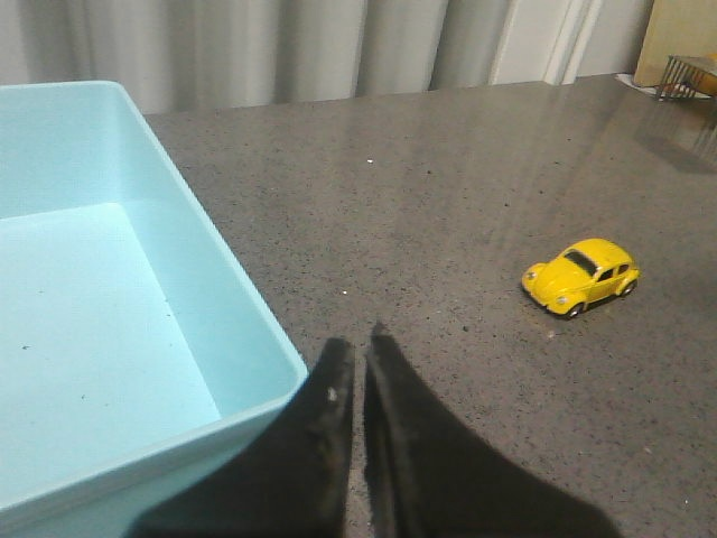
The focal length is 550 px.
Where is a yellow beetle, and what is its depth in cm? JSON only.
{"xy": [594, 269], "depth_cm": 42.3}
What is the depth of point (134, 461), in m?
0.17
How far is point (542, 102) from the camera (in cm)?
86.9
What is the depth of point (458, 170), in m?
0.62
